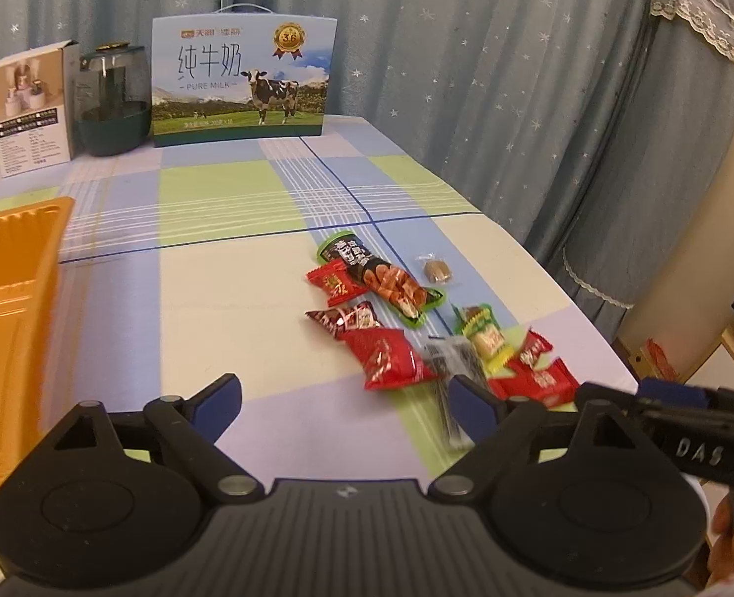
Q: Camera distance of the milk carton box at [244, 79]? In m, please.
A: 0.460 m
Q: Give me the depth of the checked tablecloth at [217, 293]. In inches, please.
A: 11.1 in
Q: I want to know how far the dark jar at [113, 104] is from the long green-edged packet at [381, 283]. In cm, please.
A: 46.3 cm
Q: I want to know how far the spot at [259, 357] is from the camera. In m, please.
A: 0.247 m
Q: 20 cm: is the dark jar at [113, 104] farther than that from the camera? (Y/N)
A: Y
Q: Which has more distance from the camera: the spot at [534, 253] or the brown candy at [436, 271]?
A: the spot at [534, 253]
